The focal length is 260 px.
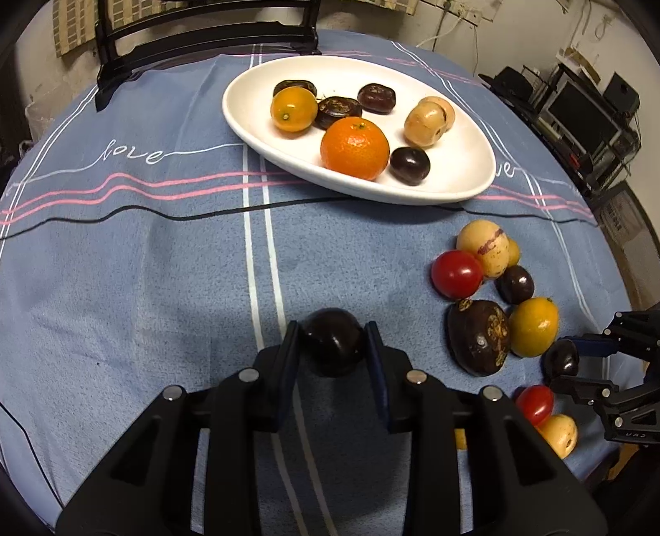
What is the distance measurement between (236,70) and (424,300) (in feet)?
1.196

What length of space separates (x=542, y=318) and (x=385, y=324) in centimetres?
10.3

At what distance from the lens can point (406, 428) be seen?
6.6cm

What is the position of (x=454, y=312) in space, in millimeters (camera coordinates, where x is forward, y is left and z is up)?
(136, -72, -26)

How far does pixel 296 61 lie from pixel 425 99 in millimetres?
154

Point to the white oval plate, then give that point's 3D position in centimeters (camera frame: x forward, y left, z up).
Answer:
(465, 173), at (19.4, -12.0, 8.3)

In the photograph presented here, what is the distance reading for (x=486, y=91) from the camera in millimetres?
366

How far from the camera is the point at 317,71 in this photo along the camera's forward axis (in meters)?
0.240

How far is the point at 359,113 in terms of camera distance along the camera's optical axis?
0.624 ft

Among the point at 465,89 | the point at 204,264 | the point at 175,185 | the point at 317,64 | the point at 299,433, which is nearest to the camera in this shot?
the point at 299,433

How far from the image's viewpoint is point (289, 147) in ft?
0.595

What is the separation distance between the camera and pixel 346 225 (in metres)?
0.162

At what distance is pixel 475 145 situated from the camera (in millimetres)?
212

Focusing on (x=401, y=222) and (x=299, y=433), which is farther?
(x=401, y=222)

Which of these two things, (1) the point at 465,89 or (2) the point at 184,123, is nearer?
(2) the point at 184,123

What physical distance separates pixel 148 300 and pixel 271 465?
10.5 centimetres

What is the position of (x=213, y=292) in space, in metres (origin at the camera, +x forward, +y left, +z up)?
(0.128, 0.063, -0.013)

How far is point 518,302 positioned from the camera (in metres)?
0.145
